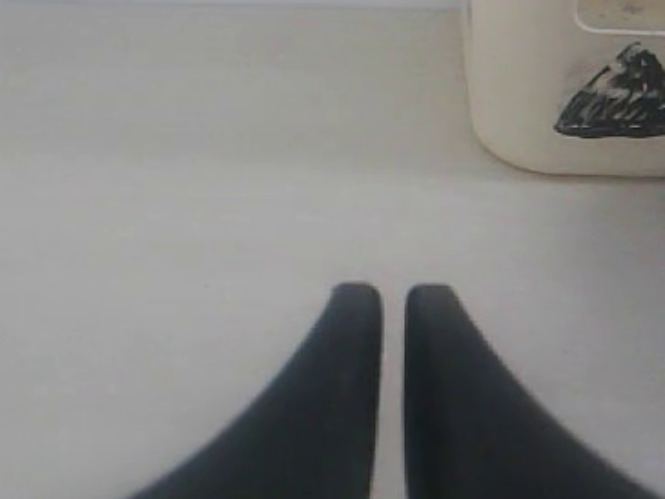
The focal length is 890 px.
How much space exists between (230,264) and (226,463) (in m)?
0.34

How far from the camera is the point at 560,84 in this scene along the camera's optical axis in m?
0.43

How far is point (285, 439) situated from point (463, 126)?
1.473 feet

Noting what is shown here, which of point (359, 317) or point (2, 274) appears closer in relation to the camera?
point (359, 317)

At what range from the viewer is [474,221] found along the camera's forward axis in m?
0.44

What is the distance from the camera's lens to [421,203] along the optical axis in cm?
45.2

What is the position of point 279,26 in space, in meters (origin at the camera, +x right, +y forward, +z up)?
(-0.038, 0.630, 0.159)

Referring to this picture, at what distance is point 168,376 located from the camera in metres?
0.36

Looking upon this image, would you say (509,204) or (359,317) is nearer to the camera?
(359,317)

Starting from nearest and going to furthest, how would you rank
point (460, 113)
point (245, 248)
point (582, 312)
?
point (582, 312) → point (245, 248) → point (460, 113)

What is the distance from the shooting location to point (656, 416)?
1.115 ft

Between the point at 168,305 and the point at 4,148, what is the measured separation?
0.17 meters

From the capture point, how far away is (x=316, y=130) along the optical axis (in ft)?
1.68

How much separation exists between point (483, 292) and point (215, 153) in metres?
0.18

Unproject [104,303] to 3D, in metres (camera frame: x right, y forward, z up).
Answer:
(-0.097, 0.400, -0.022)

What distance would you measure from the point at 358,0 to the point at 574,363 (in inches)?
14.89

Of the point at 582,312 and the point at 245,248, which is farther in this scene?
the point at 245,248

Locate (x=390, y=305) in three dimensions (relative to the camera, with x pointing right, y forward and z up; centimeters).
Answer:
(0.7, 10.9, -0.7)

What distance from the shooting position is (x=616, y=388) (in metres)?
0.35

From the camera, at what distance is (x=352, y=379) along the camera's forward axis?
0.09 meters

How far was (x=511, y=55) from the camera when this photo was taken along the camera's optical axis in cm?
43.3

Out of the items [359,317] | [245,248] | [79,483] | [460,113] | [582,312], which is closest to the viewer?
[359,317]
